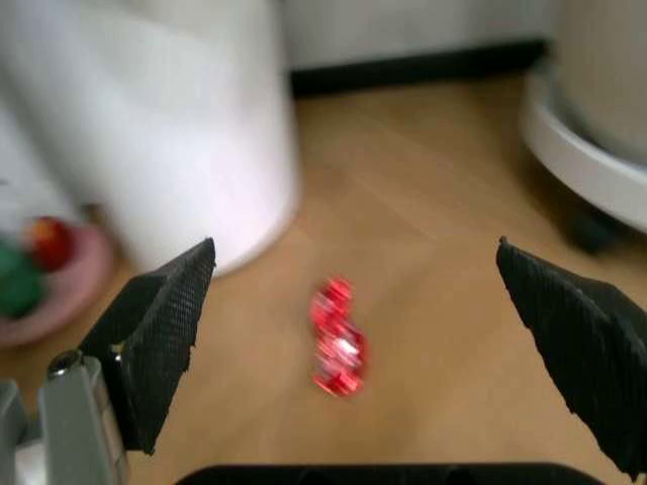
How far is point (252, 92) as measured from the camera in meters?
0.46

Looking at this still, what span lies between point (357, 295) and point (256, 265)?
0.18 m

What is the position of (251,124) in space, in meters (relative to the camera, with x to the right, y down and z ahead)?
(-0.098, -0.130, 0.469)

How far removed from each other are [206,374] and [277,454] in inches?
5.41

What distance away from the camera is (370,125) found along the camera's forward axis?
0.73 metres

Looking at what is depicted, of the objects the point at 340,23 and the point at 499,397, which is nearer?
the point at 499,397

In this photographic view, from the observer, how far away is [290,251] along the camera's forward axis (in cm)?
55.4

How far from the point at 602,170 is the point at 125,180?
0.61 meters

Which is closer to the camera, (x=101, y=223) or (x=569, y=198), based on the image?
(x=569, y=198)

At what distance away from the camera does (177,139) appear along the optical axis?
418mm

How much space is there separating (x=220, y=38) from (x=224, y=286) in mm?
276

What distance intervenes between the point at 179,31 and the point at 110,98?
0.10 metres

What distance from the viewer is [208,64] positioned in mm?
398

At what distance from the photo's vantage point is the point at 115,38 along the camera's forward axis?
0.35 metres

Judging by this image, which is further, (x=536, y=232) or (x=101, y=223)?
(x=101, y=223)

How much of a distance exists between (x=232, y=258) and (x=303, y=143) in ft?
1.00

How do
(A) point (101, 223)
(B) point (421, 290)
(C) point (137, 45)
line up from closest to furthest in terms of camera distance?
(C) point (137, 45)
(B) point (421, 290)
(A) point (101, 223)

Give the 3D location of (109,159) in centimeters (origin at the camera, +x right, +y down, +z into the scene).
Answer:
(-27.5, -8.6, 42.7)

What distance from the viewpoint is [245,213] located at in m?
0.51

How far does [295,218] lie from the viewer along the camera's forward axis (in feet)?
1.96

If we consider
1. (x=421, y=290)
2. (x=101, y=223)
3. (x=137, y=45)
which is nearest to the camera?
(x=137, y=45)

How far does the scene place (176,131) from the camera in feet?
1.35

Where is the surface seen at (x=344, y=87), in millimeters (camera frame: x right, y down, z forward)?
(64, -309, 850)
